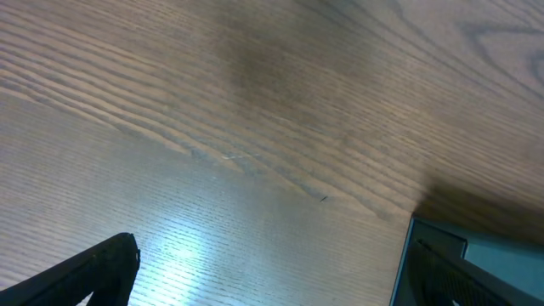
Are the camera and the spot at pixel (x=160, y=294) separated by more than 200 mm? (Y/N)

Y

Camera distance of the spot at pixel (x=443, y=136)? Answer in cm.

33.1 cm

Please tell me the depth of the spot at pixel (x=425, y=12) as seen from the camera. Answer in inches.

12.9 in

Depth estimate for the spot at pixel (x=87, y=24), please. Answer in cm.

28.0 cm

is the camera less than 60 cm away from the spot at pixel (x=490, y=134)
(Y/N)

Y

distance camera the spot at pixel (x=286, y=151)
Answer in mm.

307 mm

